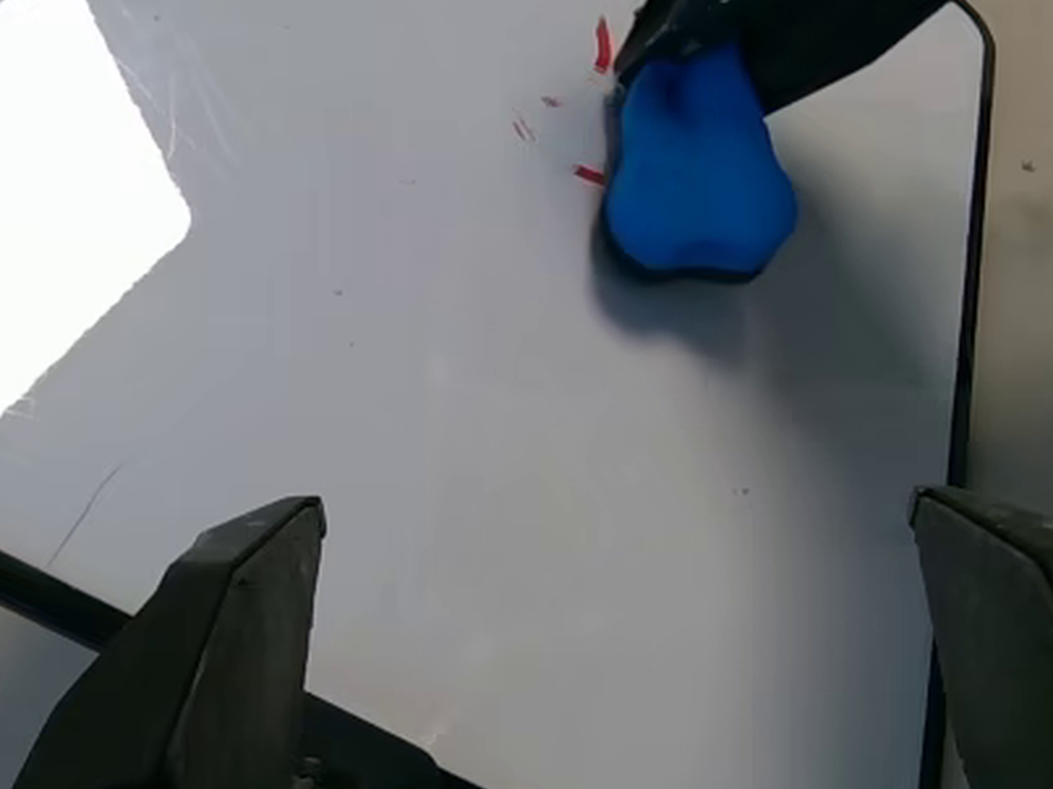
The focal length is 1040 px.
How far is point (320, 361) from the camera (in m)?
0.087
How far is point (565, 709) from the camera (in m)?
0.088
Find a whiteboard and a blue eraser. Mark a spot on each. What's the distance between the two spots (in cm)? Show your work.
Whiteboard: pixel (202, 228), depth ≈ 8.6 cm
Blue eraser: pixel (701, 202), depth ≈ 11.1 cm
Difference in the image plane ≈ 4.6 cm
Depth difference = 11.1 − 8.6 = 2.5 cm
Distance = √(difference in the image plane² + depth difference²) = √(4.6² + 2.5²) = 5.2 cm
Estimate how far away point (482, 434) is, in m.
0.094
